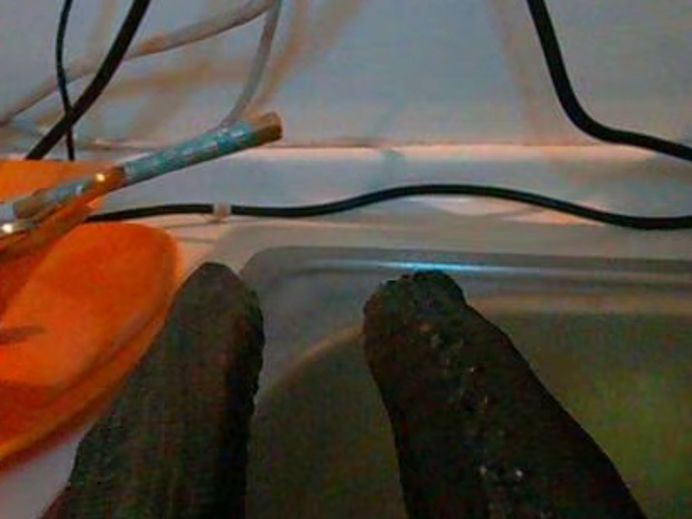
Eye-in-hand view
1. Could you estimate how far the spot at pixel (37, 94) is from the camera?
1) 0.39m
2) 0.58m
1) 0.39m
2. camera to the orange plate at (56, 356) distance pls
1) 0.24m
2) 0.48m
1) 0.24m
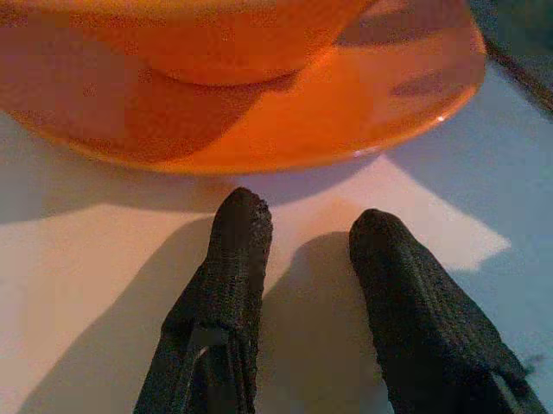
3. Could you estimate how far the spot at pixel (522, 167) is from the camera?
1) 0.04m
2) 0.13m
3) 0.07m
2) 0.13m
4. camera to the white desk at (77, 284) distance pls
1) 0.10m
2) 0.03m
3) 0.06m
1) 0.10m
